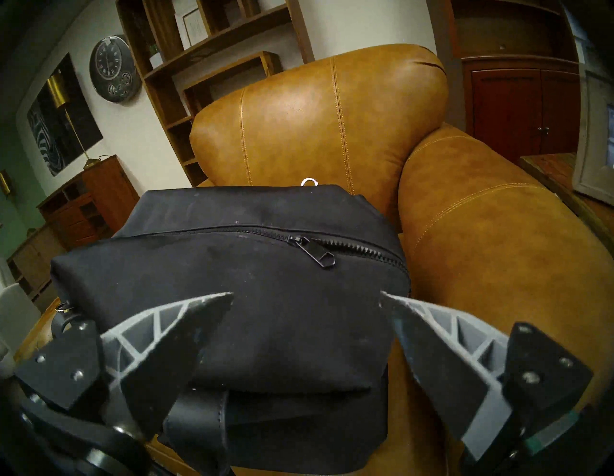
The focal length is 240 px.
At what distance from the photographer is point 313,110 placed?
0.59 meters

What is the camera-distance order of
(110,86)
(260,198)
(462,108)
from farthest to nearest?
(110,86)
(462,108)
(260,198)

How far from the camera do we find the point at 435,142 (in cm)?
53.8

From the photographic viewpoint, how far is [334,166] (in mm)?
591

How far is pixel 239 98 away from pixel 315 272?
70.9cm

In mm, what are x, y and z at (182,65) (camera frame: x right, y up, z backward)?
(-847, 1171, -1441)

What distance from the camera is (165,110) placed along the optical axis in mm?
1555

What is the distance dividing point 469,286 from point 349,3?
1.68 meters

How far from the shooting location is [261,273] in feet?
0.56

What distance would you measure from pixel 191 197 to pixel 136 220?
106 millimetres

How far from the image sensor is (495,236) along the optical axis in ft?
0.82

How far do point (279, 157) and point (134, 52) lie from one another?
160.9cm

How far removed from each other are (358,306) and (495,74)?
55.42 inches

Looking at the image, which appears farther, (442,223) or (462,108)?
(462,108)

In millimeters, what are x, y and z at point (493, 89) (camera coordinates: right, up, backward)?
(927, 699, -935)

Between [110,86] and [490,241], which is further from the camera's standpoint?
[110,86]

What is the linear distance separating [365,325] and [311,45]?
5.638ft

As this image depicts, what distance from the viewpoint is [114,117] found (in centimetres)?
186.7

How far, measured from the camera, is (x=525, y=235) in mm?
225

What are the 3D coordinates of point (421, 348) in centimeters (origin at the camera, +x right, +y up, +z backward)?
(4.2, -4.2, -7.8)

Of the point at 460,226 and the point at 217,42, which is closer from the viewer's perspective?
the point at 460,226

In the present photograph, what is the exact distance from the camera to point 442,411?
0.209 feet

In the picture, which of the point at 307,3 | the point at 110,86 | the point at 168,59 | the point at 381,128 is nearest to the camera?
the point at 381,128
